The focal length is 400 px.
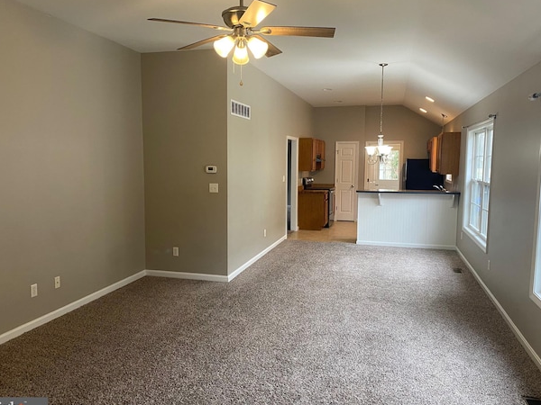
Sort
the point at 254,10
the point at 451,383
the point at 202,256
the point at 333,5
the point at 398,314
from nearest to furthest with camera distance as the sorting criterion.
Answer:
the point at 254,10 < the point at 451,383 < the point at 333,5 < the point at 398,314 < the point at 202,256

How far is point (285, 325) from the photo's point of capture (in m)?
3.56

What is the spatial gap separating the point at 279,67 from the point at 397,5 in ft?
8.50

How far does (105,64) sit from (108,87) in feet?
0.79

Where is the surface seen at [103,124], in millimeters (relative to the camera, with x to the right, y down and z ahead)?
(-1785, -832, 4210)

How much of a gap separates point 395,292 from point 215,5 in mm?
3450

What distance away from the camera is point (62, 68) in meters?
3.66

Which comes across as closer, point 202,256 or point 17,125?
point 17,125

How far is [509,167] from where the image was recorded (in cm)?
377

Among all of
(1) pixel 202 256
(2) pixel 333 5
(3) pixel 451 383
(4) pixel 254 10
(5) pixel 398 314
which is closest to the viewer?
(4) pixel 254 10

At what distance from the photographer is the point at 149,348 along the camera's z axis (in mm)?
3068

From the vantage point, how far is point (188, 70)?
4.70m

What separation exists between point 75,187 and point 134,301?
131 centimetres

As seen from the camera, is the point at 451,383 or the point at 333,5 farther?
the point at 333,5

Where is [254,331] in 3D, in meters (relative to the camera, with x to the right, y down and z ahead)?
(-0.14, 1.12, 3.42)

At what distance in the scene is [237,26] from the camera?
96.2 inches

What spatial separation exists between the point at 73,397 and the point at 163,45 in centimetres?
358

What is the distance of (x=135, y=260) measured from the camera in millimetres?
4876

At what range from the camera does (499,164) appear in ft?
13.6

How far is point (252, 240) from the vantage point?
5.69 m

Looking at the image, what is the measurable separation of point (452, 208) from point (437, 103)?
186 cm

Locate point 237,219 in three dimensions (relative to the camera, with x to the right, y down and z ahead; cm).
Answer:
(-43, 22, 510)

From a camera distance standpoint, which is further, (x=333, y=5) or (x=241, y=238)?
(x=241, y=238)
